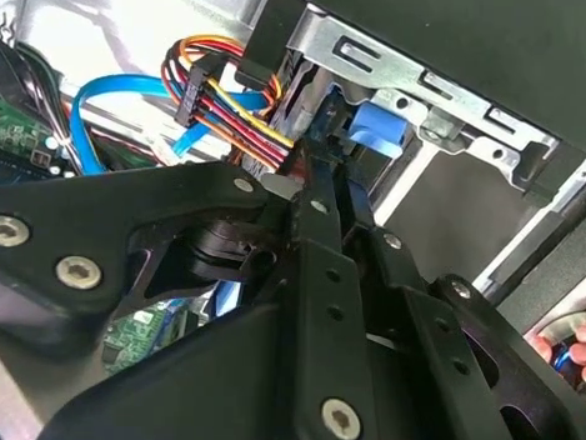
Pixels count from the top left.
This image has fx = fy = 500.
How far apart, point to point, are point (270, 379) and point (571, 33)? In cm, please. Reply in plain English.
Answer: The 3D distance between point (270, 379) and point (571, 33) comes to 10.9cm.
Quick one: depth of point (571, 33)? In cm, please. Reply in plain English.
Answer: Along the camera's viewing axis, point (571, 33) is 11.9cm out.
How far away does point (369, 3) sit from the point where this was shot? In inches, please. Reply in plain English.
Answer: The depth of point (369, 3) is 4.5in.
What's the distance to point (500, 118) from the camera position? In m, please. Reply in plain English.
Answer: The camera sees point (500, 118) at a depth of 0.135m.
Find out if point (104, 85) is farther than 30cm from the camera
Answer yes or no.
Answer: No.
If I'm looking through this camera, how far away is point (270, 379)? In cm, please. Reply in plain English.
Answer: Point (270, 379) lies at roughly 7.3cm from the camera.
